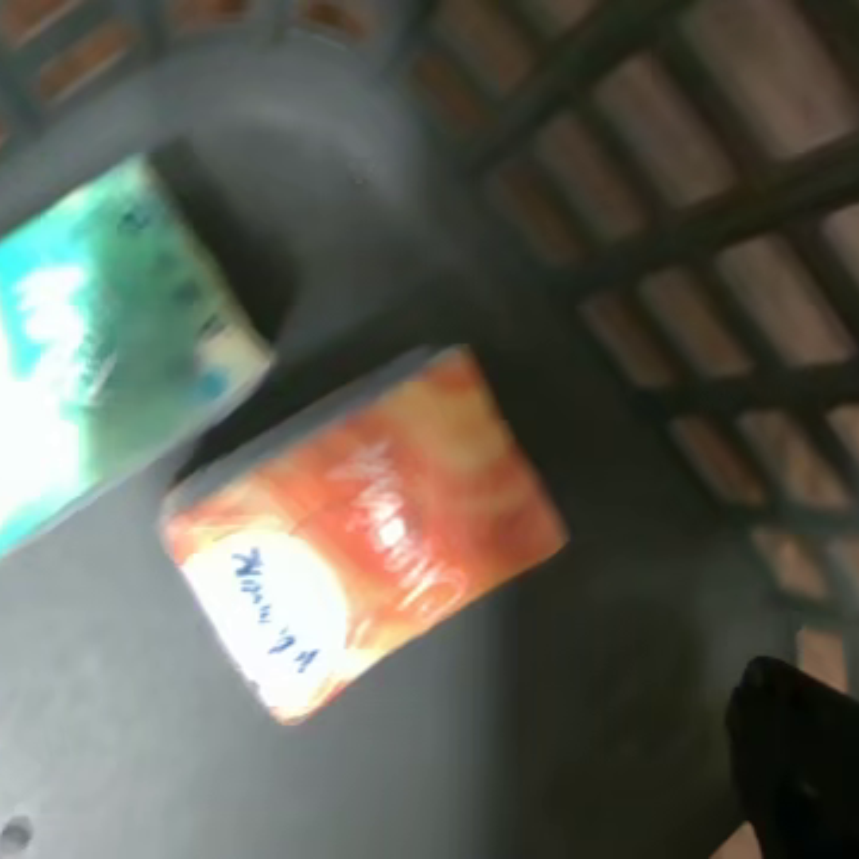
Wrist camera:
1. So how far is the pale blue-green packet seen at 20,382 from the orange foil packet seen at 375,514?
7 cm.
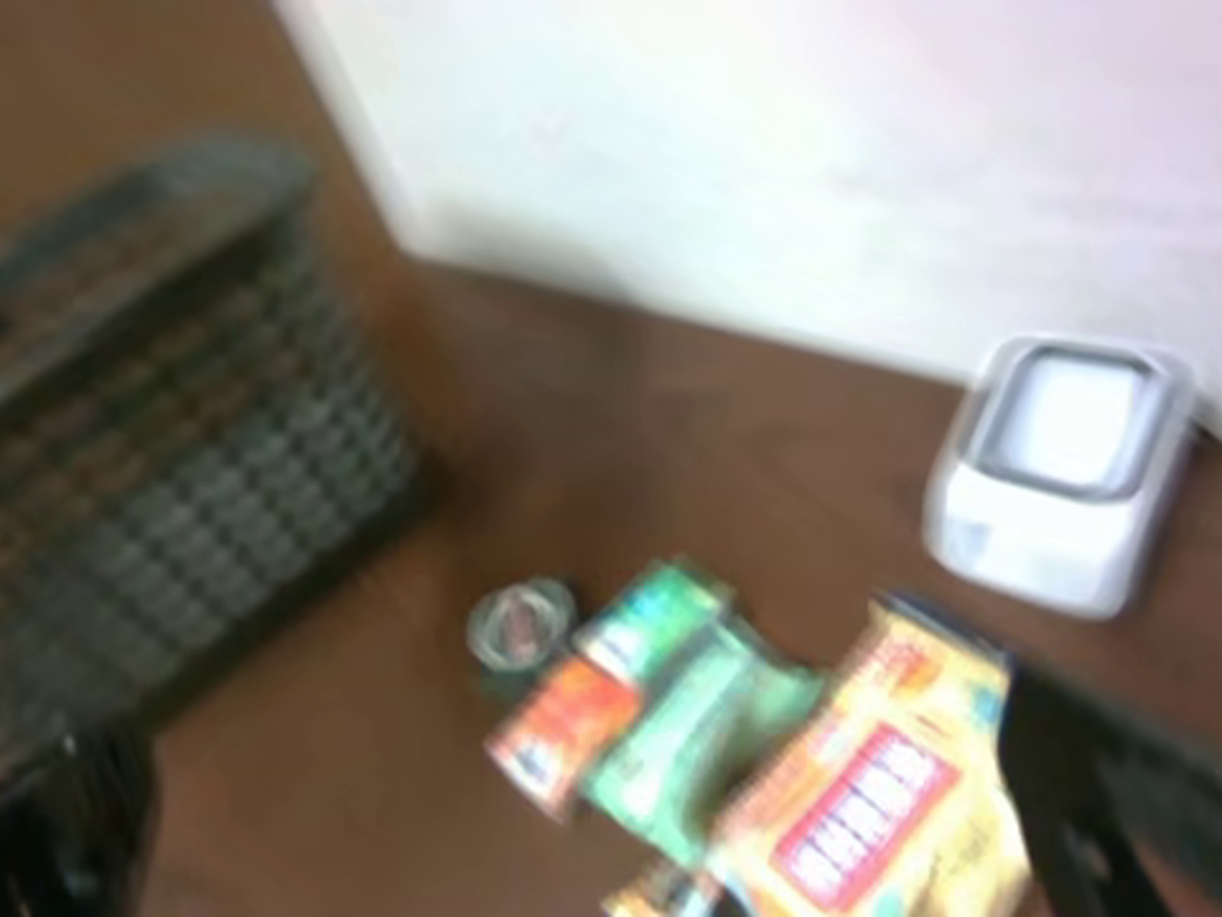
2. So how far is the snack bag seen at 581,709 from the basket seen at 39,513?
32 cm.
